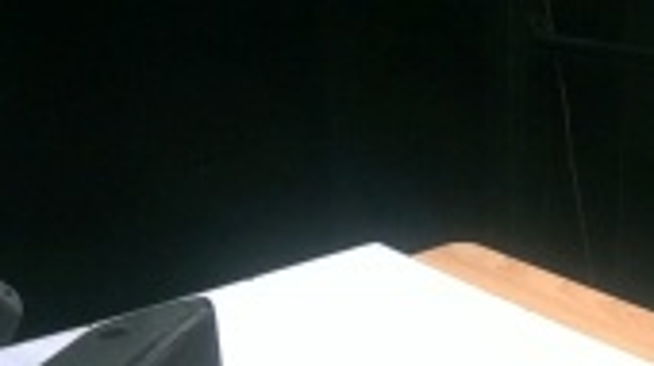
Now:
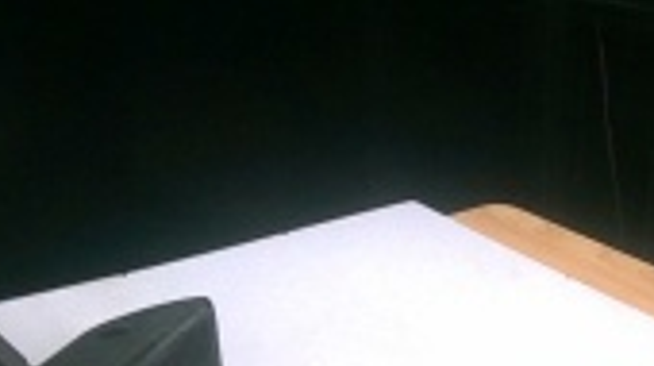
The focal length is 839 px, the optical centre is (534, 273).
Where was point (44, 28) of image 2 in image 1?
[8, 85]
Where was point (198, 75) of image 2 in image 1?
[163, 125]
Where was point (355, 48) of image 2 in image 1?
[320, 93]
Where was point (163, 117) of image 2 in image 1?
[129, 168]
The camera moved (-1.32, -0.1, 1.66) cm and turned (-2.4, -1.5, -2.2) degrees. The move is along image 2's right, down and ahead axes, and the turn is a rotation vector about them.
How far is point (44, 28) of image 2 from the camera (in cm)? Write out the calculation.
Same point in image 1: (8, 85)
Lens distortion: small
With the camera's turn undone = (8, 85) rotated by (2.4, 1.5, 2.2) degrees = (41, 31)
Parallax in x = 41 - 44 = -3 px, too small to triangulate
Depth by eye ≈ 104.2 cm
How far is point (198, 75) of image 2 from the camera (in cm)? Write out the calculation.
Same point in image 1: (163, 125)
Lens distortion: small
With the camera's turn undone = (163, 125) rotated by (2.4, 1.5, 2.2) degrees = (192, 77)
Parallax in x = 192 - 198 = -6 px, too small to triangulate
Depth by eye ≈ 119.2 cm
